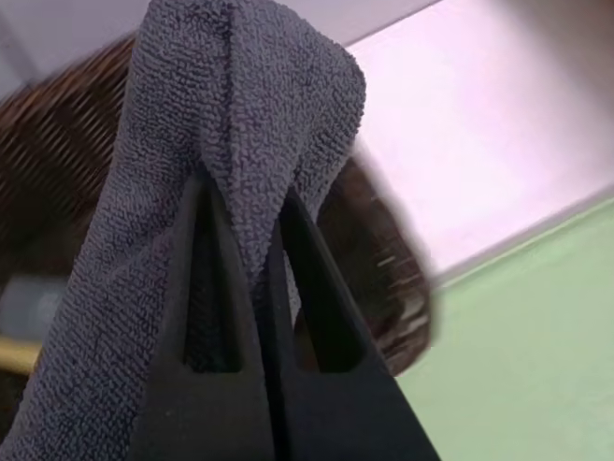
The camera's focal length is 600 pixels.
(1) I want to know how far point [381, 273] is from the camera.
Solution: Around 10.8 in.
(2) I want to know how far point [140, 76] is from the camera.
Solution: Around 5.0 in.
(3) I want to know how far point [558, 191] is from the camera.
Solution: Around 15.3 in.
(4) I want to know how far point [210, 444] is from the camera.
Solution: Around 2.8 in.
